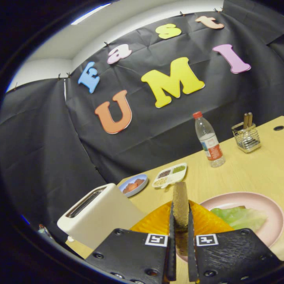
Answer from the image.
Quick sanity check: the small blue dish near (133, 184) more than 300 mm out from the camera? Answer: yep
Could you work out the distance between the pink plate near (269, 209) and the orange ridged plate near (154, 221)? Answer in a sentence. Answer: The vector from the pink plate near (269, 209) to the orange ridged plate near (154, 221) has a length of 206 mm.
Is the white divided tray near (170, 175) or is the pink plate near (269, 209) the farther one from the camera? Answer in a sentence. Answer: Of the white divided tray near (170, 175) and the pink plate near (269, 209), the camera is farther from the white divided tray.
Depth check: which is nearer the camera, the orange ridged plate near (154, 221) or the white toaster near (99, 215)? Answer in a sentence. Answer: Weighing the orange ridged plate near (154, 221) against the white toaster near (99, 215) for camera distance, the nearer is the orange ridged plate.
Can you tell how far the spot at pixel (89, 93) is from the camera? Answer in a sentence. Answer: The spot at pixel (89, 93) is at a depth of 1000 mm.
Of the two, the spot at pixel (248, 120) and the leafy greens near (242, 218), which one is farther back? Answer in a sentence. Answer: Between the spot at pixel (248, 120) and the leafy greens near (242, 218), the greater distance from the camera belongs to the spot at pixel (248, 120).
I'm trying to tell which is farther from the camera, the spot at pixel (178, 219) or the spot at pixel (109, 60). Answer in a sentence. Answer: Out of the spot at pixel (178, 219) and the spot at pixel (109, 60), the one further from the camera is the spot at pixel (109, 60).
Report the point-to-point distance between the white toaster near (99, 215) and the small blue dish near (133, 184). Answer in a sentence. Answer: The distance from the white toaster near (99, 215) to the small blue dish near (133, 184) is 436 mm.
